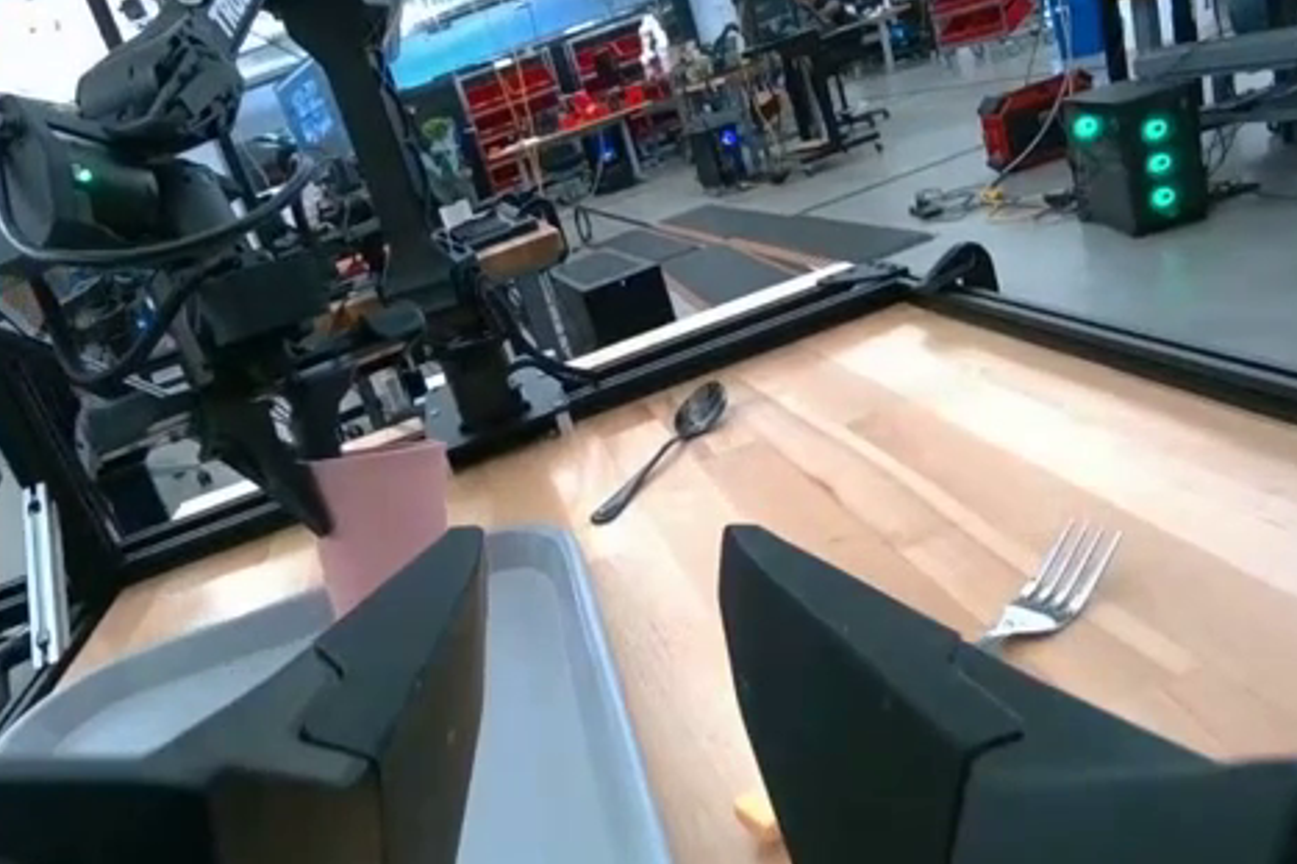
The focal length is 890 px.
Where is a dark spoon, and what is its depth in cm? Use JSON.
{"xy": [706, 406], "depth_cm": 68.5}
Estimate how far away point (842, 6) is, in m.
5.41
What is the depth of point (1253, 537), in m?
0.36
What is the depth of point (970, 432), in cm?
52.3
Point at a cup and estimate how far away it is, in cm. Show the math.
Location: (384, 482)
Edges: (320, 538), (446, 517)
Span in the image = √((446 - 320)² + (538 - 517)²) = 128 px
True span ≈ 6.5 cm
Distance = focal length × true span / span in the image = 890 × 6.5 / 128 = 45.2 cm
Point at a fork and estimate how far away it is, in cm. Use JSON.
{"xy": [1045, 607], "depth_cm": 36.2}
